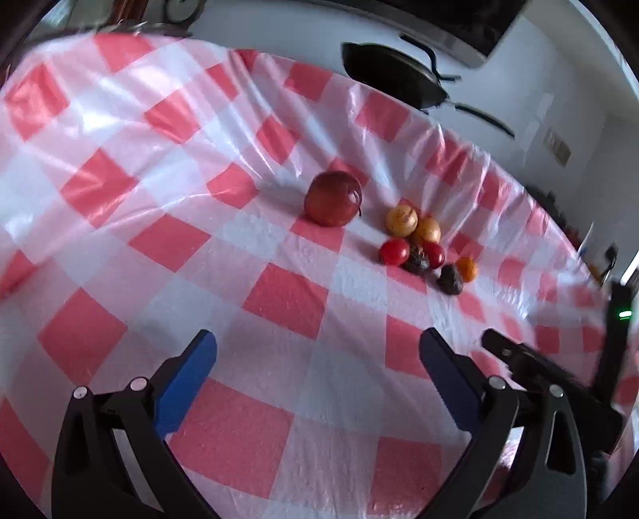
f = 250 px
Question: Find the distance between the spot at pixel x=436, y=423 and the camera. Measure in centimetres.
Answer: around 14.1 centimetres

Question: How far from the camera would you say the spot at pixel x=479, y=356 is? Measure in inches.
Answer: around 8.4 inches

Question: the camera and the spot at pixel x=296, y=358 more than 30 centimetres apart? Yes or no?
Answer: no

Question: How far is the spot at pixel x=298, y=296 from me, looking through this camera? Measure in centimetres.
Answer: around 19.0 centimetres

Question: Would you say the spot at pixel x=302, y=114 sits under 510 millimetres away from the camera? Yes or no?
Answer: yes

